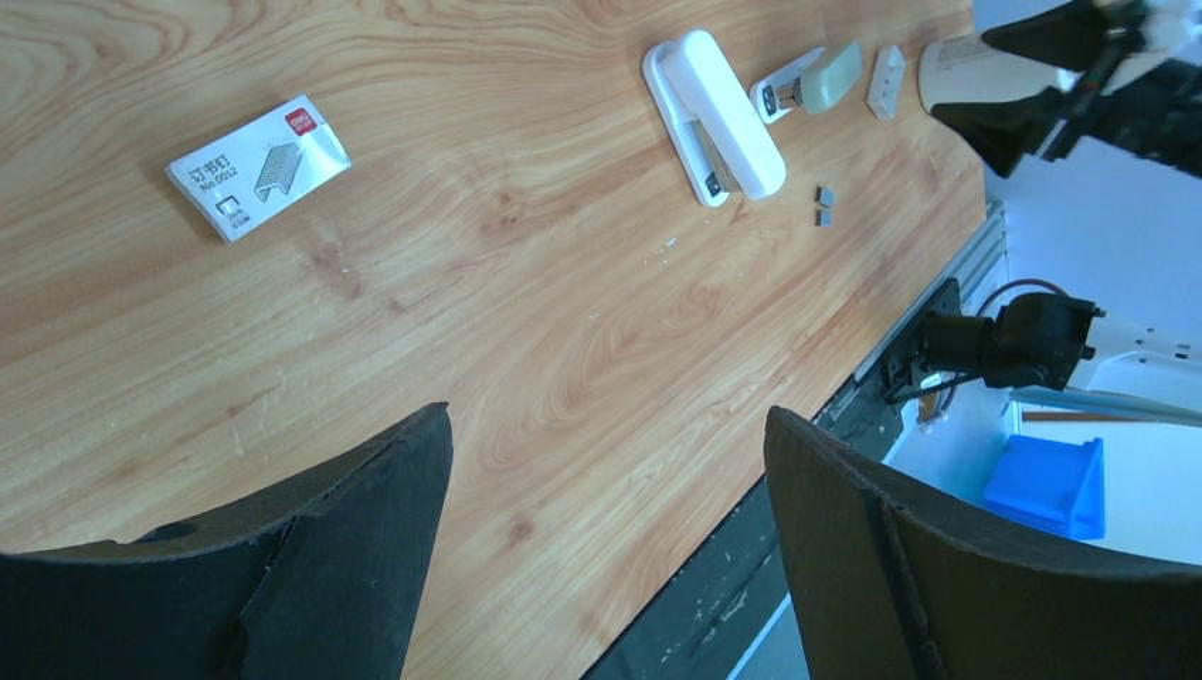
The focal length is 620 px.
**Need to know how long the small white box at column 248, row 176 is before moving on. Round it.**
5 cm.

